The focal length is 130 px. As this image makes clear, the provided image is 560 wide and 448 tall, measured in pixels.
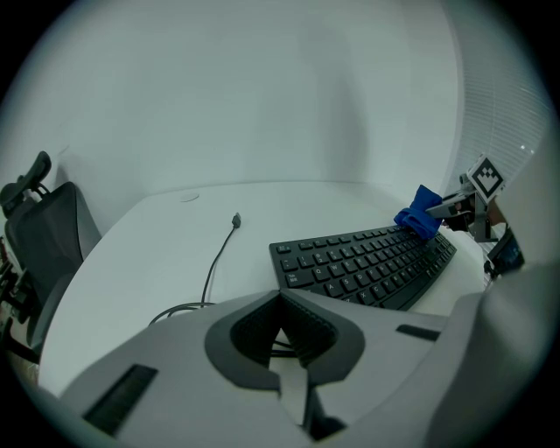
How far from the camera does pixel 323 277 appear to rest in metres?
0.129

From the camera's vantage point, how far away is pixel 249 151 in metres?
0.378

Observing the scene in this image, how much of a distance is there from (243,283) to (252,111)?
17.23 inches

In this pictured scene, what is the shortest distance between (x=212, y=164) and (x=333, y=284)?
43.9cm

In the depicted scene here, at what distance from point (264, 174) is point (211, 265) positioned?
1.175ft

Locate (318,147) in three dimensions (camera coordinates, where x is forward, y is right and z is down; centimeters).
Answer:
(42.5, 13.2, -27.5)

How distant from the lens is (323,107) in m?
0.350

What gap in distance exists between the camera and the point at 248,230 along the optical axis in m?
0.217

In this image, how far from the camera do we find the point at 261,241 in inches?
7.68

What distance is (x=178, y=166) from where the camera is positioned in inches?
13.05

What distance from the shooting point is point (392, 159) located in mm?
527

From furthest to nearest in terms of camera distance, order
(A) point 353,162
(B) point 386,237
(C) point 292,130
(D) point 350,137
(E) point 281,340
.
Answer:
(A) point 353,162
(D) point 350,137
(C) point 292,130
(B) point 386,237
(E) point 281,340

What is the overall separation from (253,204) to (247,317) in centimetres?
25.7

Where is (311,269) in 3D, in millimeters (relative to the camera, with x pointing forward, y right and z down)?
(137, 33, 49)

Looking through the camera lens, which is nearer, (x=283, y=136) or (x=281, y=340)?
(x=281, y=340)

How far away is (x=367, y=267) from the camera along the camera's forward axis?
0.450 feet

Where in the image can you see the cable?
(214, 262)

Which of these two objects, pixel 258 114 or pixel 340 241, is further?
pixel 258 114
